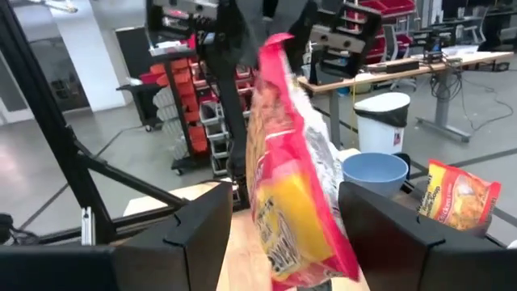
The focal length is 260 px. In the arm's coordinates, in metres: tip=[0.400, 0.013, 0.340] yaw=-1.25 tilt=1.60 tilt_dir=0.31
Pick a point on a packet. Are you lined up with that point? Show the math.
Packet: at (290, 194)
Going straight down, the gripper lands at: (284, 191)
Gap right in the picture ≈ 0.002 m
Gap up in the picture ≈ -0.010 m
Picture right, in the arm's axes = (cos(yaw), sin(yaw)) = (cos(-1.25), sin(-1.25)) = (0.315, -0.949)
Picture up, in the arm's axes = (-sin(yaw), cos(yaw)) = (0.949, 0.315)
Move = gap right * picture right + gap up * picture up = 0.002 * (0.315, -0.949) + (-0.010) * (0.949, 0.315) = (-0.009, -0.005) m
New position = tip + move = (0.400, 0.013) + (-0.009, -0.005) = (0.391, 0.008) m
Distance to move = sqrt((-0.009)^2 + (-0.005)^2) = 0.010 m
Lined up (within 0.02 m)? 0.010 < 0.02, so yes
